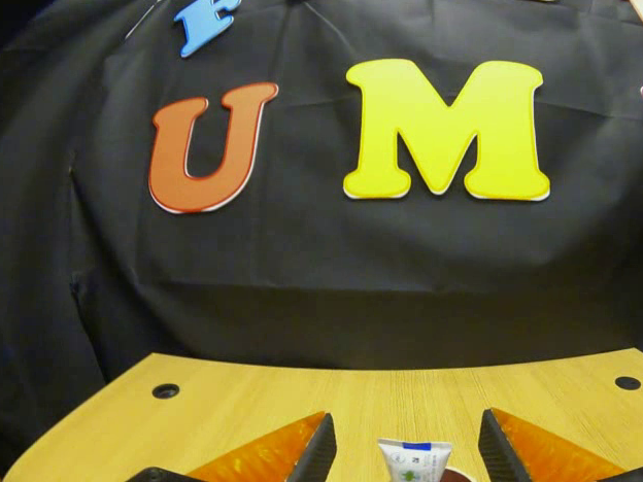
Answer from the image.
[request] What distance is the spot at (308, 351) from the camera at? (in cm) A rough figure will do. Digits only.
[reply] 58
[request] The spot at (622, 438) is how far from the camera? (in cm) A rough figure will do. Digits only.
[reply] 21
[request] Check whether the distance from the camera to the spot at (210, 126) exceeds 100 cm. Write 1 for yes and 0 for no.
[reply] 0
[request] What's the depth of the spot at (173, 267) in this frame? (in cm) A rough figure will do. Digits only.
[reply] 62
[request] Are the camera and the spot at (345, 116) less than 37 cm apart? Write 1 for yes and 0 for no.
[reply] 0
